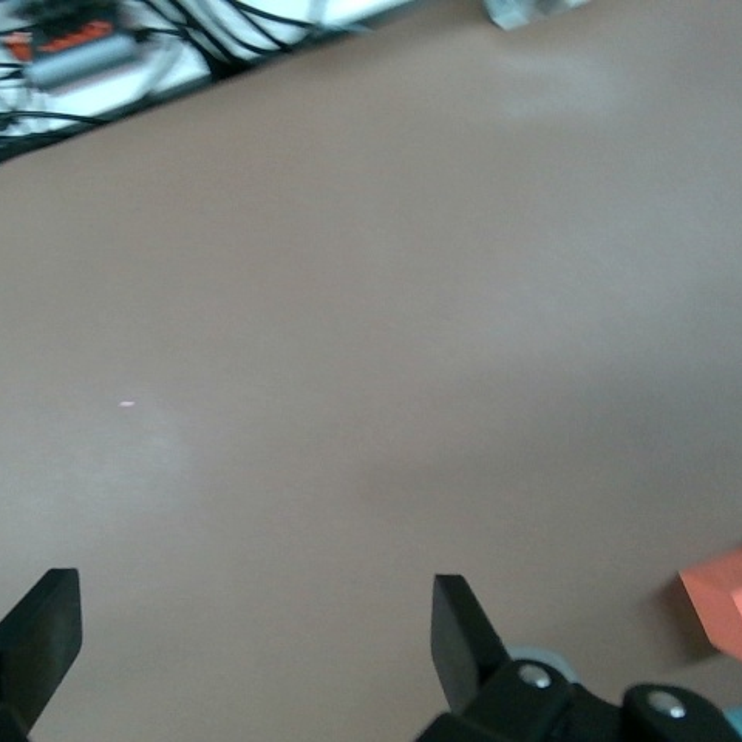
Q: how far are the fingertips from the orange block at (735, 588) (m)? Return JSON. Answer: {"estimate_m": 0.418}
